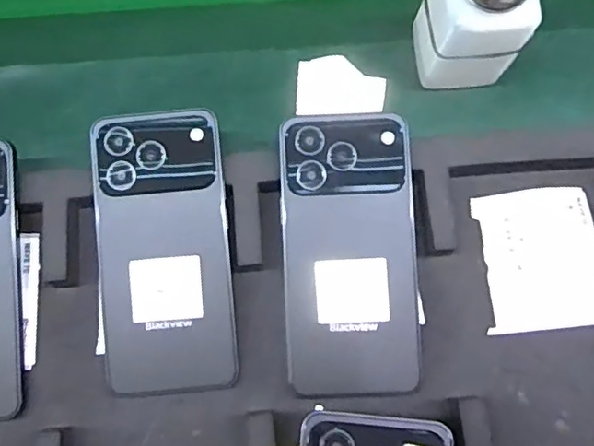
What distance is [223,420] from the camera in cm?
32.0

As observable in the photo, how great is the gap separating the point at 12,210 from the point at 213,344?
142 mm

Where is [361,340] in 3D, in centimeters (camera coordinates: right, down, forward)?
(3.7, 6.7, 32.6)

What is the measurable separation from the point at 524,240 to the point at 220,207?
0.184 meters

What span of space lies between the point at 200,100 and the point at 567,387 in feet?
0.951

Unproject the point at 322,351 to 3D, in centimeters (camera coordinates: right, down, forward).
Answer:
(1.5, 7.3, 32.5)

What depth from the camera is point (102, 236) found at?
325 mm

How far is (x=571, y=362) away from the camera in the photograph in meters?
0.338

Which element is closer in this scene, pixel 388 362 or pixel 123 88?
pixel 388 362

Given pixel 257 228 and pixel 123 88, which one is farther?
pixel 123 88

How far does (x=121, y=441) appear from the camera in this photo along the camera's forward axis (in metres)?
0.321

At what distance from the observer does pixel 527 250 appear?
0.349 meters

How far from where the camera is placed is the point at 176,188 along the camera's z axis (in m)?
0.329

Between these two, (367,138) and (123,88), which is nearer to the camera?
(367,138)

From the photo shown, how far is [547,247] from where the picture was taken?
350mm

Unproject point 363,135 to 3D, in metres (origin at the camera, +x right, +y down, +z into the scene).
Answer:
(0.038, -0.050, 0.331)

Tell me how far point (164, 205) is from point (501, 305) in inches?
8.19

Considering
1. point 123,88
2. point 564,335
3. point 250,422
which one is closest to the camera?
point 250,422

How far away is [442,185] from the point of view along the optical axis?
340 mm

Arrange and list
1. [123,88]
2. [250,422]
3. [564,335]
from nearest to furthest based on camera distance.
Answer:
[250,422]
[564,335]
[123,88]

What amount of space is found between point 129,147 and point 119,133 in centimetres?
1.1

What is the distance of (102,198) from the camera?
0.325 metres

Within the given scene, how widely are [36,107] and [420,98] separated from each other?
10.34 inches
